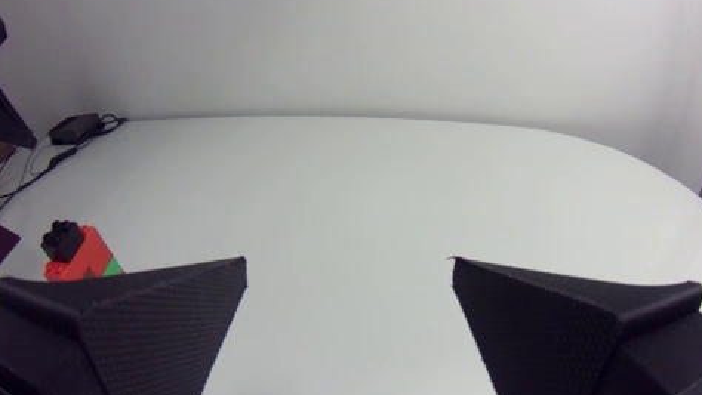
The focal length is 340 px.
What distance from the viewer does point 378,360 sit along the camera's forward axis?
0.959ft

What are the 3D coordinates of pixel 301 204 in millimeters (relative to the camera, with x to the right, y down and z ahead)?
(-72, 11, 487)

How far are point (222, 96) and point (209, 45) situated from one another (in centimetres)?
13.7

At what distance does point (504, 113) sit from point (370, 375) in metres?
0.579

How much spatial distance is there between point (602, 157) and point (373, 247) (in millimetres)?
485

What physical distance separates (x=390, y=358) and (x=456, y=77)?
538 millimetres

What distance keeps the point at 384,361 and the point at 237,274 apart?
238mm

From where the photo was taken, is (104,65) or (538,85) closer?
(538,85)

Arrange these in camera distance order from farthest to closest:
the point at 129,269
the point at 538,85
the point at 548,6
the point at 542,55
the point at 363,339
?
1. the point at 538,85
2. the point at 542,55
3. the point at 548,6
4. the point at 129,269
5. the point at 363,339

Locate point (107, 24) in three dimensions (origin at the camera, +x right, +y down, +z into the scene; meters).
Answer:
(-0.700, -0.482, 0.679)

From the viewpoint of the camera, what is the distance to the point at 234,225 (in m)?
0.461

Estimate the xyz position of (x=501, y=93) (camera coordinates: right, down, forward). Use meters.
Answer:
(0.305, -0.208, 0.614)

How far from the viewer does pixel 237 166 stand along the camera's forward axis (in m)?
0.592

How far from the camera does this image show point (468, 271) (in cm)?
10.1

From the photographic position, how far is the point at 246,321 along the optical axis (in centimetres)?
33.5

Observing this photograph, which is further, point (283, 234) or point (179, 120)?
point (179, 120)

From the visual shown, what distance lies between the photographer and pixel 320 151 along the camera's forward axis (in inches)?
23.87

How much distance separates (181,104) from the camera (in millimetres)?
809

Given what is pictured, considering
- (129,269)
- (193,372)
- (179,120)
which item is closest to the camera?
(193,372)

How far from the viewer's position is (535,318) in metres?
0.066

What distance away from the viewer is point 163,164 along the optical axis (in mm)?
629

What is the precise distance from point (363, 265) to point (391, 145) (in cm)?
28.0

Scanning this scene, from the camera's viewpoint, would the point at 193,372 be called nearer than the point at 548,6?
Yes
